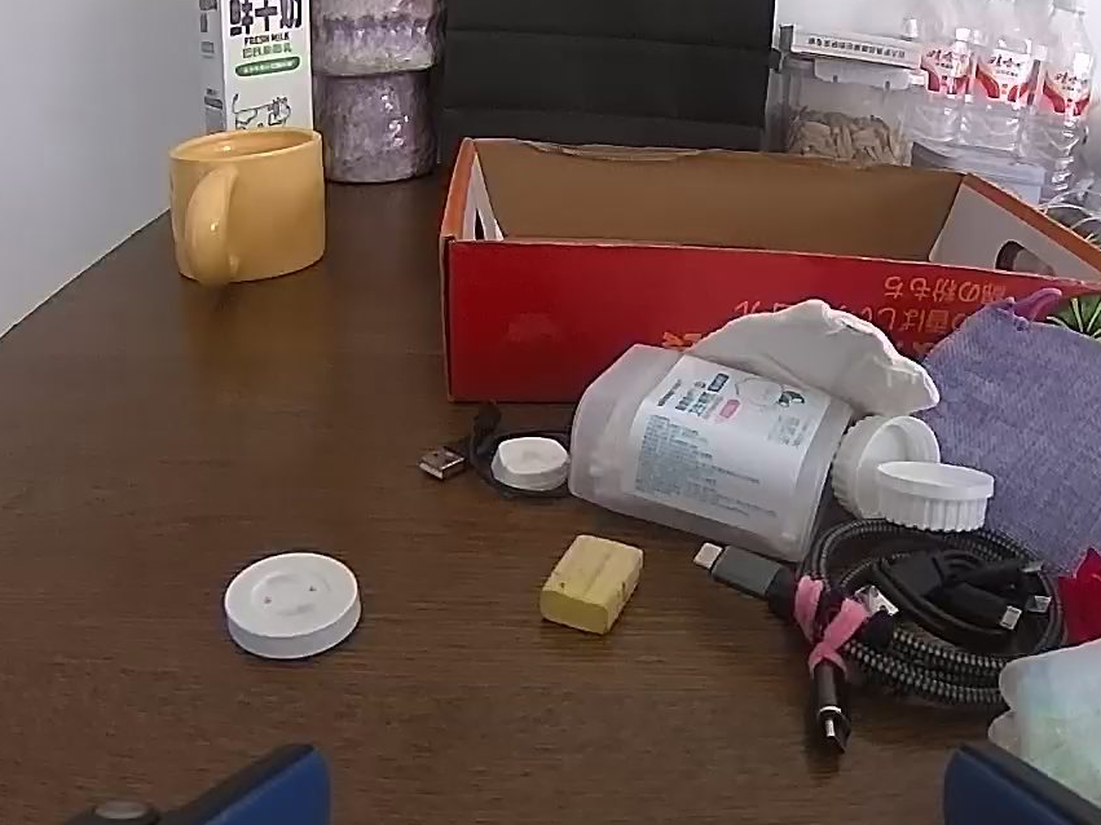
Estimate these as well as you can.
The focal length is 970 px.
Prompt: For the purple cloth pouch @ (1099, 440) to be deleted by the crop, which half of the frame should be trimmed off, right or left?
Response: right

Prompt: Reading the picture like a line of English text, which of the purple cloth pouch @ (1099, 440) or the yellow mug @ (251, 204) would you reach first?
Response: the yellow mug

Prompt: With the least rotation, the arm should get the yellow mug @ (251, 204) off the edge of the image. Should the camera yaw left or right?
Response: right

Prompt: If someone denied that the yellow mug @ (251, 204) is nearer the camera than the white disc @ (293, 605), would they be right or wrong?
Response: right

